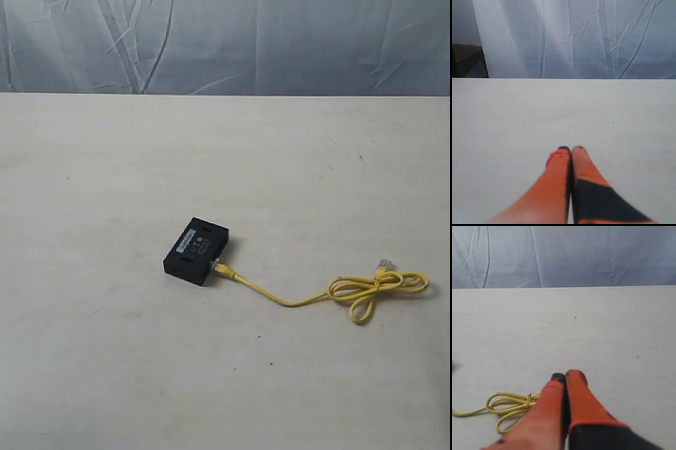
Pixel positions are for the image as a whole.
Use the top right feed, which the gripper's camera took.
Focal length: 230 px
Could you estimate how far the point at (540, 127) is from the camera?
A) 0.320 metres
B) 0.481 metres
B) 0.481 metres
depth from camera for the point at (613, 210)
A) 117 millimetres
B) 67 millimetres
B) 67 millimetres
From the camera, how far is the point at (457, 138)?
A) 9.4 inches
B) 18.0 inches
B) 18.0 inches
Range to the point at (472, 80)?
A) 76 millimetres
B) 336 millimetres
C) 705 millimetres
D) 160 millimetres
C) 705 millimetres
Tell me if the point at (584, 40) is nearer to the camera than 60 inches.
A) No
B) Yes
B) Yes
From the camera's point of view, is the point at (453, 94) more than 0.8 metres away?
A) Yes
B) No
B) No
